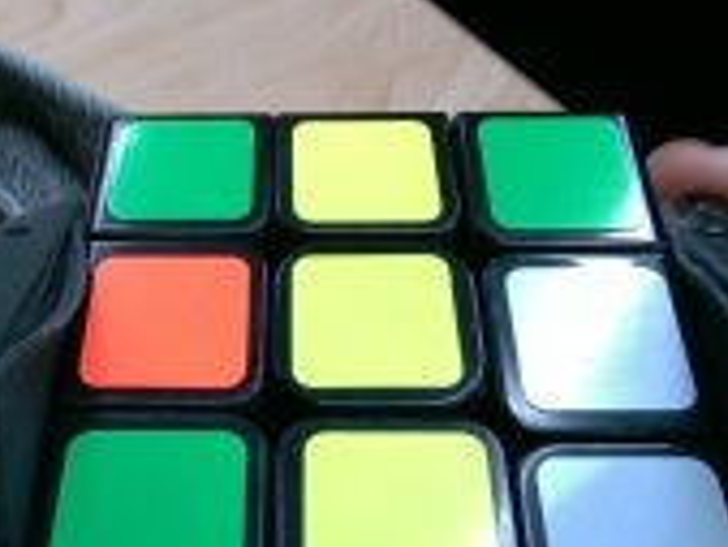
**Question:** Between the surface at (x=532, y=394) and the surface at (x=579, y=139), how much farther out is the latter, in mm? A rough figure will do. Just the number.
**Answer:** 28

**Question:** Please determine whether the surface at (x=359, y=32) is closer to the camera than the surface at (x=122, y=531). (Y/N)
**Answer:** N

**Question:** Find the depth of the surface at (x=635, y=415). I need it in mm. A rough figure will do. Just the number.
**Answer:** 86

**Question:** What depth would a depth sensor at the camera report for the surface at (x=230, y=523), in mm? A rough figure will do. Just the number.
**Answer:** 78

